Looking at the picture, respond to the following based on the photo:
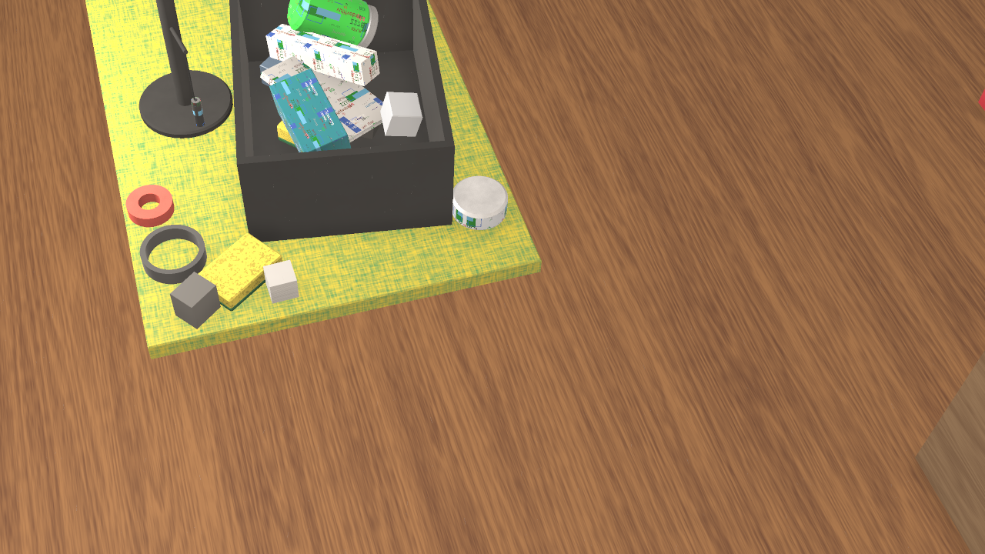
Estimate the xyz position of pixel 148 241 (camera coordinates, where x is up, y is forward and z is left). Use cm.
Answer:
(5.2, 176.2, 49.5)

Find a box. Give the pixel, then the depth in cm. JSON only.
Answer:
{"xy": [308, 114], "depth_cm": 173.6}

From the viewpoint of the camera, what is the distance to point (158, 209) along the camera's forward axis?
1.80 metres

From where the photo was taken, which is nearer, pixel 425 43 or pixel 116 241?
pixel 425 43

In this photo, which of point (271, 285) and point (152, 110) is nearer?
point (271, 285)

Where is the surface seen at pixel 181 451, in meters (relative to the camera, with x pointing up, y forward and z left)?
(-0.377, 2.646, 0.672)

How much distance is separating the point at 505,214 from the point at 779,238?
4.738 feet

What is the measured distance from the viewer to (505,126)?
329.4cm

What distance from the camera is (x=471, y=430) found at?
2.71m

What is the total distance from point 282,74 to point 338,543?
43.48 inches

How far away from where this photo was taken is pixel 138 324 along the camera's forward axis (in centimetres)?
284.3

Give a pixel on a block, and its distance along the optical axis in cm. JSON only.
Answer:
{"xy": [401, 114], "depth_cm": 180.8}

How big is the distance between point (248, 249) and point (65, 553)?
3.549 feet

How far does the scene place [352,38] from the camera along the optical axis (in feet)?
6.24

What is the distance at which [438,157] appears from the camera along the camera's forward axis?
171.7 centimetres

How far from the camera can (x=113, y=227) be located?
301.6cm

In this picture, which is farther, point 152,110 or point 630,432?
point 630,432

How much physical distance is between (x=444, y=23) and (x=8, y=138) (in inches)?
48.60

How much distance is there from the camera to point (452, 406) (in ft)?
9.02
